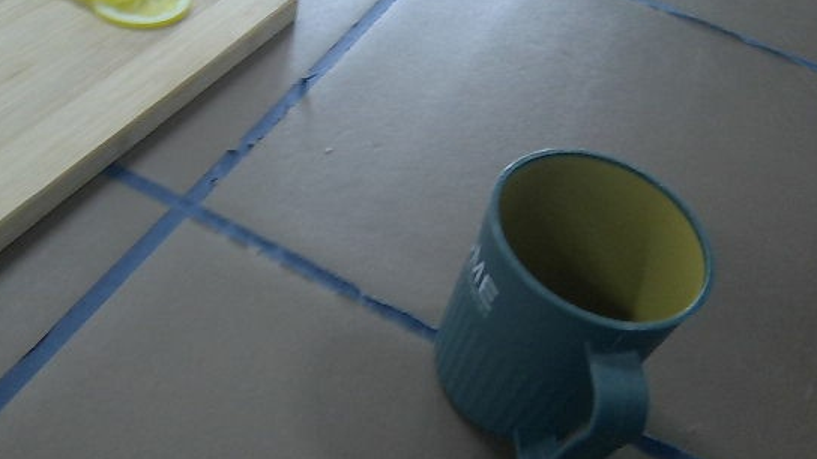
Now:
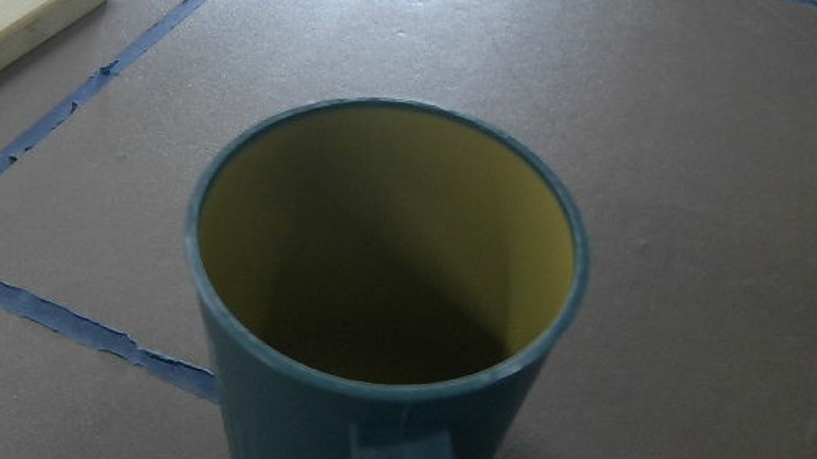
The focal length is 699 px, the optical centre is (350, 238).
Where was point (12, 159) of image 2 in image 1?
[250, 146]
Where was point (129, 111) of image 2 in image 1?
[327, 116]
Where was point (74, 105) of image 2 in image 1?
[286, 107]
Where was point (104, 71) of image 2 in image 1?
[303, 80]
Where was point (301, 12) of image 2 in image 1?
[444, 45]
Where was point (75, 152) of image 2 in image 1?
[294, 145]
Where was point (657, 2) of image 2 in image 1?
[719, 64]
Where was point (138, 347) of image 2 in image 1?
[362, 293]
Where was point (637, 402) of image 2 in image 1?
[695, 365]
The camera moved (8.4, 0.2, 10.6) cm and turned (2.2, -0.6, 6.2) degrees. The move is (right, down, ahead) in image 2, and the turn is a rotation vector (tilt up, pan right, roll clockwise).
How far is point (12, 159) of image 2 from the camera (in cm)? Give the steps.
Same point in image 1: (250, 146)
Lens distortion: small
Without the rotation = (250, 146) rotated by (-2.2, 0.6, -6.2) degrees = (250, 184)
Parallax in x = 250 - 12 = 238 px
Pixels from centre = 250 - 350 = -100 px
Depth = (focal length * move right - pixels from centre * move ahead) / parallax = (699 * 8.4 - (-100) * 10.6) / 238 = (5871.6 - (-1060)) / 238 = 6931.6 / 238 = 29.1 cm
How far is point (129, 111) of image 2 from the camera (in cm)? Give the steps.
Same point in image 1: (327, 116)
Lens distortion: small
Without the rotation = (327, 116) rotated by (-2.2, 0.6, -6.2) degrees = (323, 146)
Parallax in x = 323 - 129 = 194 px
Pixels from centre = 323 - 350 = -27 px
Depth = (focal length * move right - pixels from centre * move ahead) / parallax = (699 * 8.4 - (-27) * 10.6) / 194 = (5871.6 - (-286.2)) / 194 = 6157.8 / 194 = 31.7 cm
